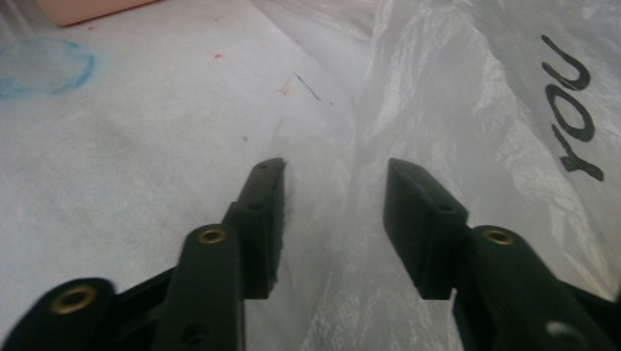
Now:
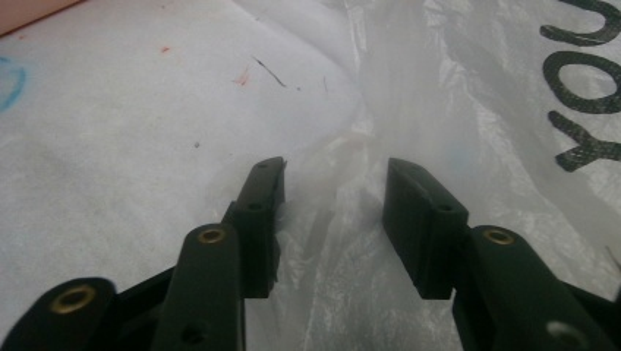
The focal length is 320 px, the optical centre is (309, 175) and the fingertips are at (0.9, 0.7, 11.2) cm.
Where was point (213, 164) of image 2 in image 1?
[258, 156]
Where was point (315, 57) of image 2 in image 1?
[345, 80]
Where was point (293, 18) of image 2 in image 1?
[328, 45]
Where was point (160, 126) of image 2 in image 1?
[213, 119]
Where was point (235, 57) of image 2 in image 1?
[278, 71]
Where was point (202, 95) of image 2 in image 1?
[250, 98]
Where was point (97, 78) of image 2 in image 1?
[158, 72]
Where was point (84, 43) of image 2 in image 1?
[147, 40]
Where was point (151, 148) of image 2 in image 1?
[205, 136]
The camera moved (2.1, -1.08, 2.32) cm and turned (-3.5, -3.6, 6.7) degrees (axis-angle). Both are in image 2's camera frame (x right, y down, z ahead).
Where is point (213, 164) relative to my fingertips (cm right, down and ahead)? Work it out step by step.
Same point in image 1: (258, 156)
Lens distortion: small
With the camera's turn undone = (258, 156) rotated by (3.5, 3.6, -6.7) degrees = (275, 141)
Parallax in x = 275 - 213 = 62 px
Pixels from centre = 275 - 309 = -34 px
Depth = (focal length · move right - pixels from centre · move ahead) / parallax = (320 · 2.1 - (-34) · 2.32) / 62 = (672 - (-78.88)) / 62 = 750.88 / 62 = 12.1 cm
Right of the camera = (x - centre x) · depth / focal length = (213 - 309) · 12.1 / 320 = -3.6 cm
Down from the camera = (y - centre y) · depth / focal length = (164 - 175) · 12.1 / 320 = -0.4 cm
From the fingertips = (right, down, depth) - fingertips = (-3.6, -0.4, 12.1) - (0.9, 0.7, 11.2) = (-4.5, -1.1, 0.9) cm
Between the fingers? maybe
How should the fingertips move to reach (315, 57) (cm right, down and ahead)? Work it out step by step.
Same point in image 1: (345, 80)
Lens distortion: small
With the camera's turn undone = (345, 80) rotated by (3.5, 3.6, -6.7) degrees = (354, 53)
Parallax in x = 354 - 315 = 39 px
Pixels from centre = 354 - 309 = 45 px
Depth = (focal length · move right - pixels from centre · move ahead) / parallax = (320 · 2.1 - 45 · 2.32) / 39 = (672 - 104.4) / 39 = 567.6 / 39 = 14.6 cm
Right of the camera = (x - centre x) · depth / focal length = (315 - 309) · 14.6 / 320 = 0.3 cm
Down from the camera = (y - centre y) · depth / focal length = (57 - 175) · 14.6 / 320 = -5.4 cm
From the fingertips = (right, down, depth) - fingertips = (0.3, -5.4, 14.6) - (0.9, 0.7, 11.2) = (-0.6, -6.1, 3.4) cm
Between the fingers? no
